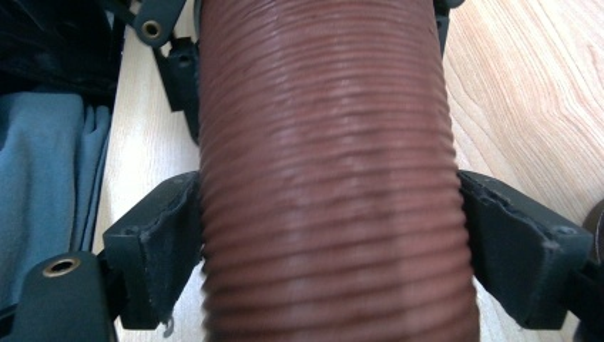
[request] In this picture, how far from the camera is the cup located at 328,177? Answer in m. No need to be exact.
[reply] About 0.06 m.
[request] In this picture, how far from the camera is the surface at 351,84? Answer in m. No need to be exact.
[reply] About 0.06 m.
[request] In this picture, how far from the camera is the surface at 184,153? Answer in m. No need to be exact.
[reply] About 0.21 m.
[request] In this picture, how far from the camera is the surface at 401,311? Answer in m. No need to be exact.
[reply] About 0.06 m.
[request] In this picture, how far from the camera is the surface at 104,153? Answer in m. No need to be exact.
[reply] About 0.22 m.
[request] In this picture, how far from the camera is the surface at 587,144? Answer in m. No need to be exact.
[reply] About 0.19 m.
